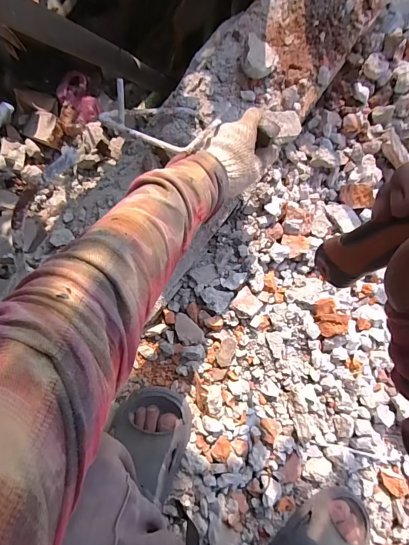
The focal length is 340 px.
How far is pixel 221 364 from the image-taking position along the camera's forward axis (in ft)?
1.705

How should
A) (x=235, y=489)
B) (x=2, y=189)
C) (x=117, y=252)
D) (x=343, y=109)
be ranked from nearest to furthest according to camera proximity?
(x=117, y=252) < (x=235, y=489) < (x=343, y=109) < (x=2, y=189)

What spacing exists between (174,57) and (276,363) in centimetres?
86.3

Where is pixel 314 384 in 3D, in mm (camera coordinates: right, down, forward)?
(172, 175, 527)

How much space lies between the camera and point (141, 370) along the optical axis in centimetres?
51.9

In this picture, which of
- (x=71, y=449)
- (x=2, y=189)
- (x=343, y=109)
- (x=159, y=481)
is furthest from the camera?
(x=2, y=189)

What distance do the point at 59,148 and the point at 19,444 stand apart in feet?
3.645

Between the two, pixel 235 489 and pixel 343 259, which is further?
pixel 235 489

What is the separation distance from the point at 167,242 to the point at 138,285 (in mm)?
56

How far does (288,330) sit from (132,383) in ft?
0.836

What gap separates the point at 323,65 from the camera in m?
0.546

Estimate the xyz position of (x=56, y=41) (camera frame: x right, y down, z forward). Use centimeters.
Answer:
(-28.6, -44.6, 65.4)

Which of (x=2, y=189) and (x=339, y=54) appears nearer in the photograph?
(x=339, y=54)

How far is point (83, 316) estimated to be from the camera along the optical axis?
0.607 feet

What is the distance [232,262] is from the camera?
54.8 cm

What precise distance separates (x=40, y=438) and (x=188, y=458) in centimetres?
39.5

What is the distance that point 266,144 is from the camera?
0.404 metres

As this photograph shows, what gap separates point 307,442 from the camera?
522 millimetres

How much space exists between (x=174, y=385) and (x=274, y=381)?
0.524 feet

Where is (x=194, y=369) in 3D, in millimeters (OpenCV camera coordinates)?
(-15, 149, 517)

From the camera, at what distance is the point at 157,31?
3.753 feet

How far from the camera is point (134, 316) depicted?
0.215 metres

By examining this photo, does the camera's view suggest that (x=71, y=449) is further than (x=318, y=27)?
No
